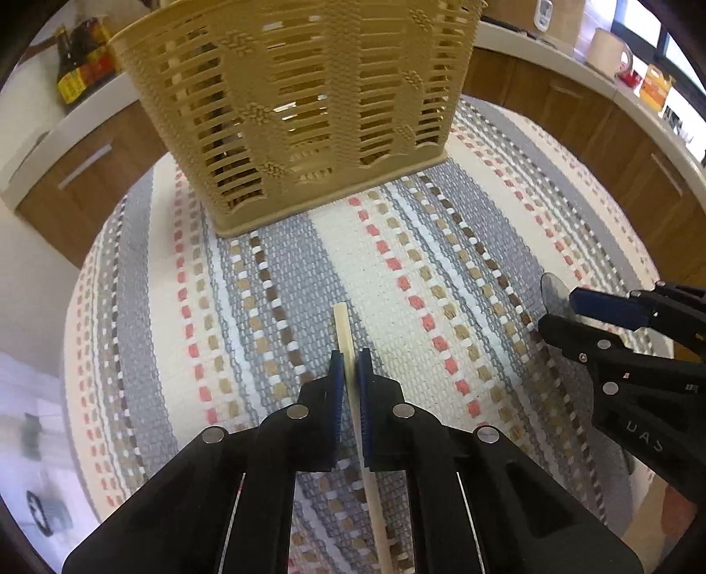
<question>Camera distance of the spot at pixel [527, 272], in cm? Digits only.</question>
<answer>14.9</answer>
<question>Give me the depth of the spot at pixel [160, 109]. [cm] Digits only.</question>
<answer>7.4</answer>
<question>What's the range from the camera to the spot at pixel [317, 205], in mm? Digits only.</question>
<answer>170</answer>
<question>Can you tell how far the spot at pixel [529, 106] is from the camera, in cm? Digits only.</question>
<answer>40.3</answer>
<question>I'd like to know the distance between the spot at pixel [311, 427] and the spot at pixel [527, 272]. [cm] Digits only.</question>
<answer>15.4</answer>
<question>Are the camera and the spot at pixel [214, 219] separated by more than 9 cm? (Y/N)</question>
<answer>Y</answer>
